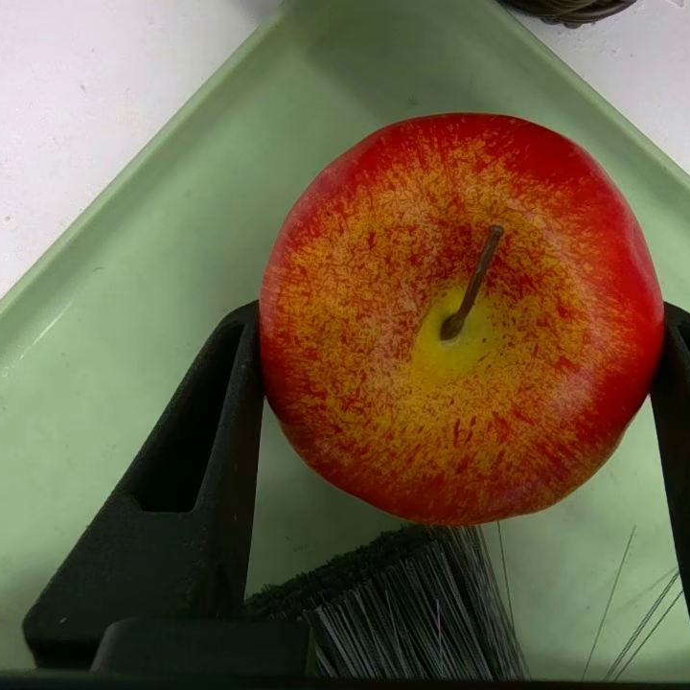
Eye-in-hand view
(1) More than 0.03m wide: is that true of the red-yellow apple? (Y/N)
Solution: Y
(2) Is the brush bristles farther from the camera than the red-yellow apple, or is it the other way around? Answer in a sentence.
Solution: That would be the brush bristles.
